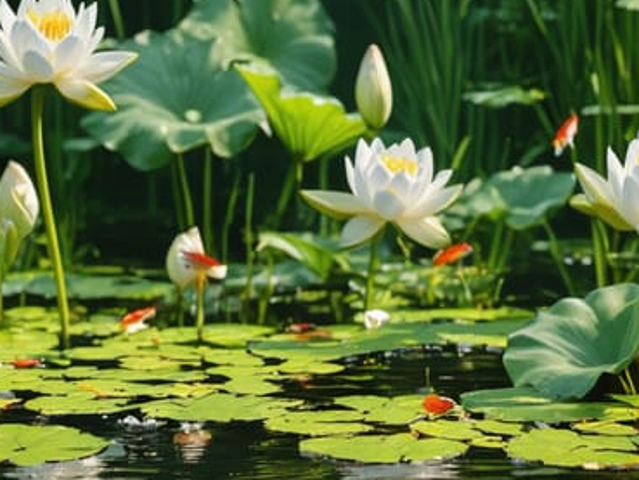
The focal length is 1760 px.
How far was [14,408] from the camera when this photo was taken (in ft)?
8.94

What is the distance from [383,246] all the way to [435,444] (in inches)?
83.2

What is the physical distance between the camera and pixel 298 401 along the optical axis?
2.73 metres

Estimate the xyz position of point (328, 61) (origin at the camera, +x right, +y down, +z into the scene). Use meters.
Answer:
(0.02, -0.45, 4.43)

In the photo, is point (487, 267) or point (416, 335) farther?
point (487, 267)

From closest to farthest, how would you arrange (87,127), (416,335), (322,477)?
(322,477), (416,335), (87,127)

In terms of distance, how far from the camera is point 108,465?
92.1 inches

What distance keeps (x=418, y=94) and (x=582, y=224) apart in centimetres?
61

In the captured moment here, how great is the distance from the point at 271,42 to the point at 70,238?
71 centimetres

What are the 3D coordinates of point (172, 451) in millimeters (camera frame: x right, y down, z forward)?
(-201, 289, 2426)

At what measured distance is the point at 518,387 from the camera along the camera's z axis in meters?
2.74

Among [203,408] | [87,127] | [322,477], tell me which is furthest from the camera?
[87,127]

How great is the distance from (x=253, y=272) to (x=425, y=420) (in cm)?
140

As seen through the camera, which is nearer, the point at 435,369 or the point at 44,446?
the point at 44,446

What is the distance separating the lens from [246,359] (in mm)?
3070

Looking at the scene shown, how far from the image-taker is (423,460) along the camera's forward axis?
2.31 metres

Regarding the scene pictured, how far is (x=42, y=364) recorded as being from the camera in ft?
10.1

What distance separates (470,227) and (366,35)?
1637 millimetres

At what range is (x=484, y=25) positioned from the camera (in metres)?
4.88

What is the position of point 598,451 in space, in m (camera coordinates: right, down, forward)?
(0.37, 0.28, 2.32)

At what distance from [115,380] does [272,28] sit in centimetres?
178

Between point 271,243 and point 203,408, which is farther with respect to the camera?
point 271,243

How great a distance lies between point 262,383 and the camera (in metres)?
2.84
